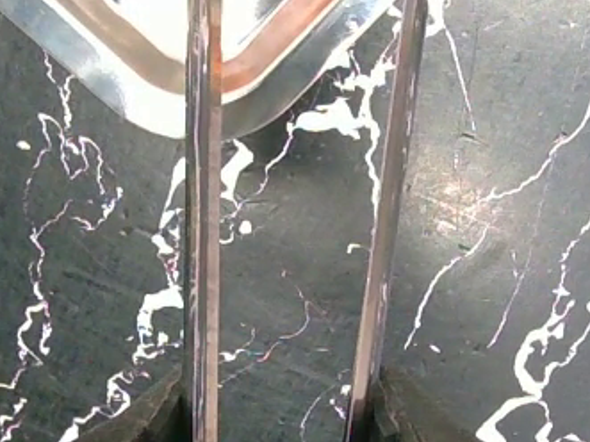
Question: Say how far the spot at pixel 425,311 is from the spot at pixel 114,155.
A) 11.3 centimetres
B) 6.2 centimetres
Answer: A

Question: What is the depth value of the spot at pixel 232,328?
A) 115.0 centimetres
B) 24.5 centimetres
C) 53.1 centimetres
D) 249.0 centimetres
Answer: B

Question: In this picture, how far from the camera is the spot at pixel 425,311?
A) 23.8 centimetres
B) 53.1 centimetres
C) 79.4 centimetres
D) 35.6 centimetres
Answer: A

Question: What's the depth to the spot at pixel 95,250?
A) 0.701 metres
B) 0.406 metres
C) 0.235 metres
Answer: C

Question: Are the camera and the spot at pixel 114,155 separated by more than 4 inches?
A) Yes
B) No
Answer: A

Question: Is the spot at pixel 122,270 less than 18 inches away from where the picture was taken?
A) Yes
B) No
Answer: A

